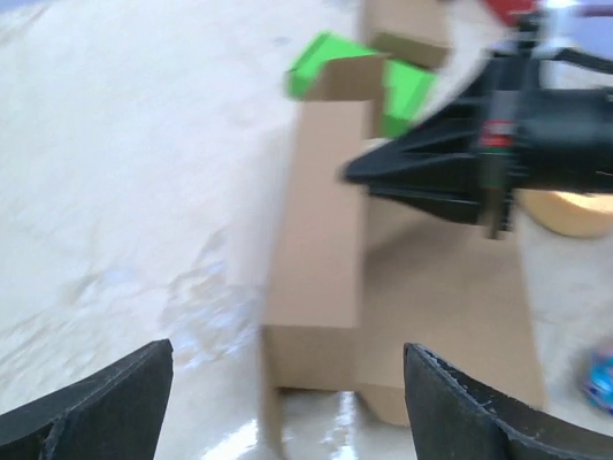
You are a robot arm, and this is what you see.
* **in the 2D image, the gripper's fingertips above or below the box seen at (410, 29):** below
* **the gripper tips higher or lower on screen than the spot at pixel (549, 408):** higher
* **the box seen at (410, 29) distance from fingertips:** 45 centimeters
